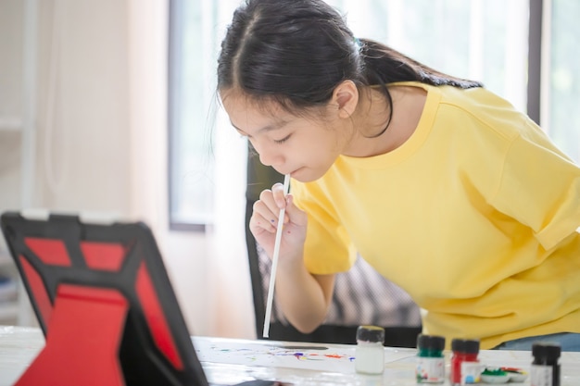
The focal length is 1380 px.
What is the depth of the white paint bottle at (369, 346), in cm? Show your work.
Endpoints: (371, 325), (369, 374)
True size: about 6.5 cm
Size in pixels = sqrt((371 - 369)^2 + (374 - 325)^2) = 49 px
Depth = focal length * true size / size in pixels = 1380 * 6.5 / 49 = 183.1 cm
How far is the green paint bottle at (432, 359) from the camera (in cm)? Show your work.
Endpoints: (432, 335), (429, 383)
True size: about 6.1 cm
Size in pixels = sqrt((432 - 429)^2 + (383 - 335)^2) = 48 px
Depth = focal length * true size / size in pixels = 1380 * 6.1 / 48 = 175.4 cm
